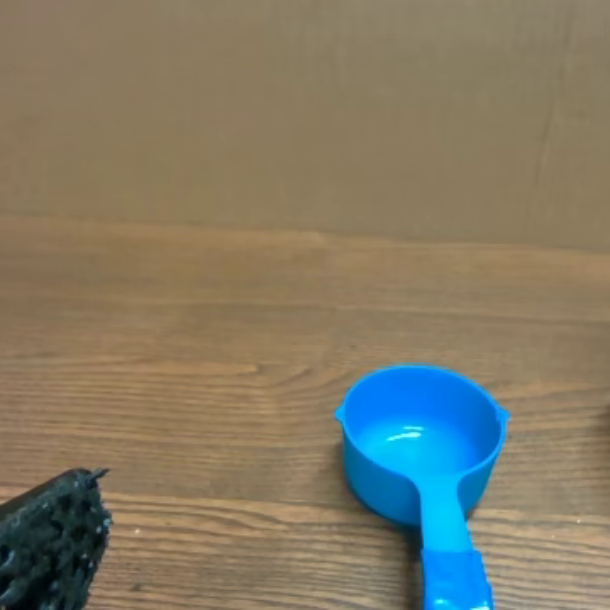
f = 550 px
Say how far the tool tip is from the small bright blue scoop at pixel (422, 449). Measure in cm.
=> ~24.3 cm
